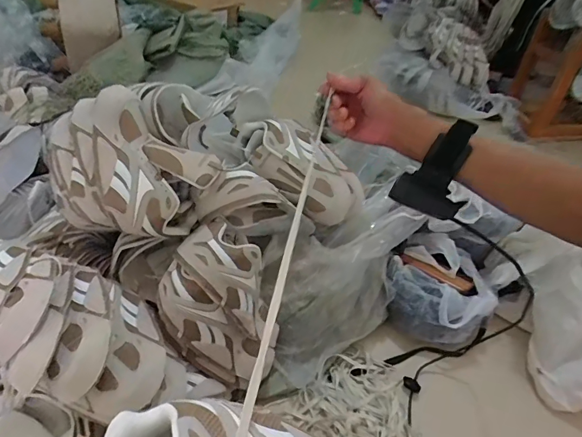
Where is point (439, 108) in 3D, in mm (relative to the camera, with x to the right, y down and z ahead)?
(564, -418, 1492)

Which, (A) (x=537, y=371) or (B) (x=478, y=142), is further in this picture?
(A) (x=537, y=371)

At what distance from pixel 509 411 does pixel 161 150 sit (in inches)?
33.90

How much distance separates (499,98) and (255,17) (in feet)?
4.11

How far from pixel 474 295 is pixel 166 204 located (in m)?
0.61

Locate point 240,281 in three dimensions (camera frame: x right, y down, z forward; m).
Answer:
(-0.081, 0.102, 0.637)

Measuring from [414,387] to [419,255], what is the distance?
27.6 cm

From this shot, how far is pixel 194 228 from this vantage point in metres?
0.70

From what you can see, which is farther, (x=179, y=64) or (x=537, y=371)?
(x=179, y=64)

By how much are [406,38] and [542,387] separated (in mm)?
1380

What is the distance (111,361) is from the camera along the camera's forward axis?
21.27 inches

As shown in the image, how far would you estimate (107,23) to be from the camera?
1335 millimetres

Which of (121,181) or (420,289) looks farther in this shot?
(420,289)

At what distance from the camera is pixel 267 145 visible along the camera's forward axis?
760 millimetres

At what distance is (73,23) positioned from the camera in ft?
4.22

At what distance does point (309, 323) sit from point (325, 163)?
1.037ft

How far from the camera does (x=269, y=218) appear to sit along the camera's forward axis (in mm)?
777

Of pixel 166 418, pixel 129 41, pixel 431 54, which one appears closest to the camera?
pixel 166 418

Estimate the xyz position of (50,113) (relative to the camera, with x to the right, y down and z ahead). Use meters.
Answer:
(-0.635, -0.279, 1.040)

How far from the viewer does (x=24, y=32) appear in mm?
1384

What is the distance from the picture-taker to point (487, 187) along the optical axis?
1.258 feet

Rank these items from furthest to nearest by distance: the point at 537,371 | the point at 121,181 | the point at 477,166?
the point at 537,371, the point at 121,181, the point at 477,166

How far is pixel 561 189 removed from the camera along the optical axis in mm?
348
